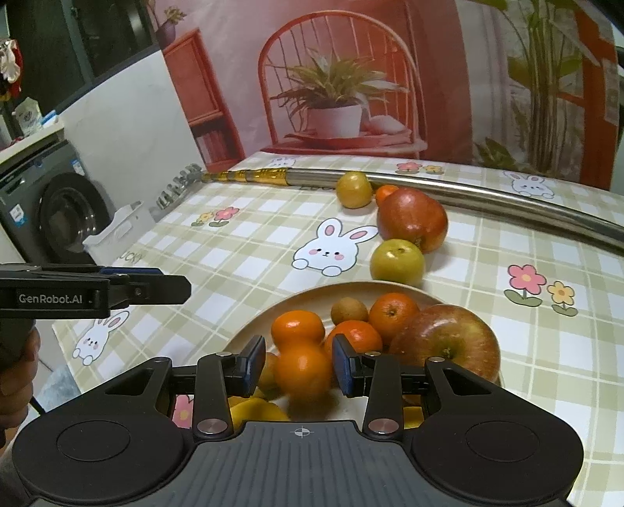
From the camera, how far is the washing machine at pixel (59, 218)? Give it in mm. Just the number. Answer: 1100
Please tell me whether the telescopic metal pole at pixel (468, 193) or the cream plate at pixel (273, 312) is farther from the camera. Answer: telescopic metal pole
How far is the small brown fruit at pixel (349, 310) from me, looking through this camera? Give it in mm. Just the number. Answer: 208
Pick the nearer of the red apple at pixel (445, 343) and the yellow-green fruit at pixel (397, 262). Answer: red apple
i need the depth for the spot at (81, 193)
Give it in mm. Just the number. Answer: 1114
